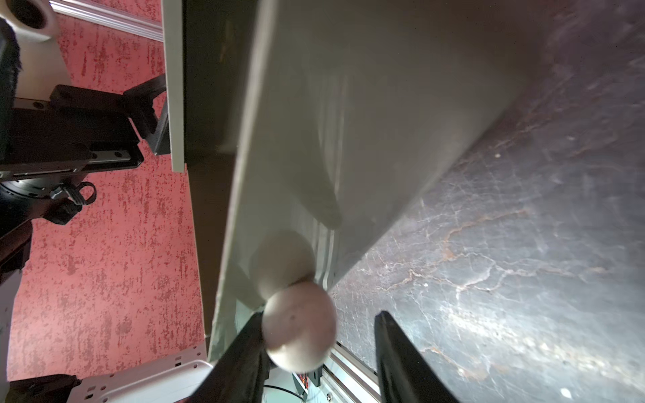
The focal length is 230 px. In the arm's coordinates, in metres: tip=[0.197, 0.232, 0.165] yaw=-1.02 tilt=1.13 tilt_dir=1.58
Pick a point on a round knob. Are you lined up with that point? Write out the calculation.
Round knob: pixel (299, 328)
Spot straight below the gripper: (501, 272)
Error right in the picture ≈ 0.011 m, after correcting for the viewing angle (in raw pixels, the point is left of the landing spot)
Error up in the picture ≈ 0.008 m, after correcting for the viewing angle (in raw pixels, the point is below the landing spot)
Picture right, in the arm's axes = (cos(yaw), sin(yaw)) = (cos(-1.02), sin(-1.02)) = (0.523, -0.852)
Picture up, in the arm's axes = (-sin(yaw), cos(yaw)) = (0.852, 0.523)
Move = error right × picture right + error up × picture up = 0.011 × (0.523, -0.852) + 0.008 × (0.852, 0.523) = (0.013, -0.005) m
New position = tip + move = (0.197, 0.232) + (0.013, -0.005) = (0.210, 0.227) m
Distance to move = √(0.013² + (-0.005)²) = 0.014 m
Lined up (within 0.02 m)? 0.014 < 0.02, so yes
